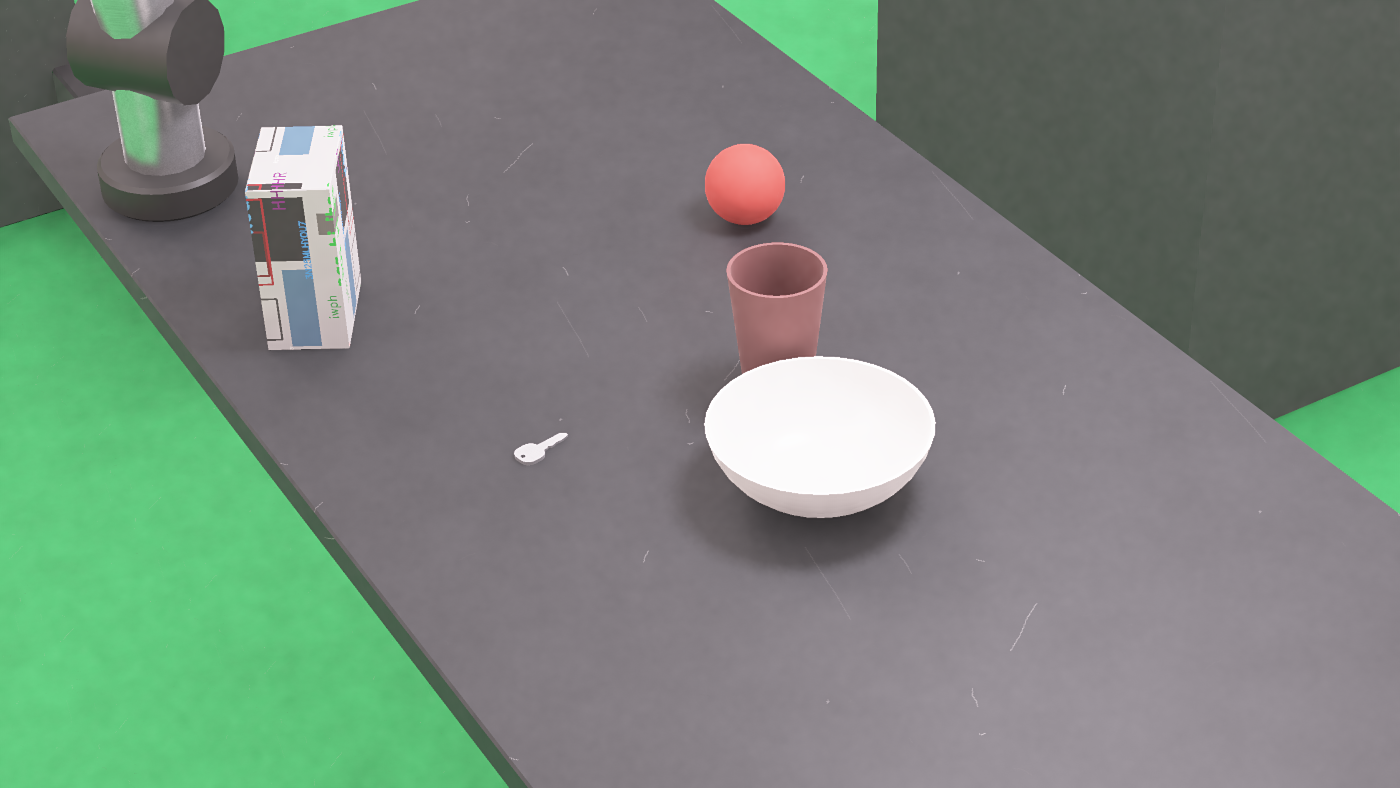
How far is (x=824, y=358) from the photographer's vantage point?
2.017 m

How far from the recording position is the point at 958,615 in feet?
6.077

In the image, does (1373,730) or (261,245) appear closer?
(1373,730)

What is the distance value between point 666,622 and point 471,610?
0.468ft

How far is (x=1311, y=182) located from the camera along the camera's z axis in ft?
9.946

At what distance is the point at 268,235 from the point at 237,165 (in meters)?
0.331

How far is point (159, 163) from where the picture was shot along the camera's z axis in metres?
2.298

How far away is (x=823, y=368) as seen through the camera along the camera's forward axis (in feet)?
6.625

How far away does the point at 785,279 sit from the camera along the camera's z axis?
2.065 m

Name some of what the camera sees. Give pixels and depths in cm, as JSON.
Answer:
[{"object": "bowl", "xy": [819, 434], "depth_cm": 201.8}, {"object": "cup", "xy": [776, 302], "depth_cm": 199.2}]

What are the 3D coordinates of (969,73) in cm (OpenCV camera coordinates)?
(34.4, -40.9, 329.2)

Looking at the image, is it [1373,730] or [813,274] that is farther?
[813,274]

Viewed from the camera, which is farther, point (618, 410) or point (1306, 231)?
point (1306, 231)

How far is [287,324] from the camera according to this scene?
212.6 centimetres

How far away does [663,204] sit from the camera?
231.2 cm

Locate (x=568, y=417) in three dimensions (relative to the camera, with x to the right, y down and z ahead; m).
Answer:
(-0.105, 0.019, 2.057)

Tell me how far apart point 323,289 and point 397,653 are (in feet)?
2.949

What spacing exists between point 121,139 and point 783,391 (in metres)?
0.690
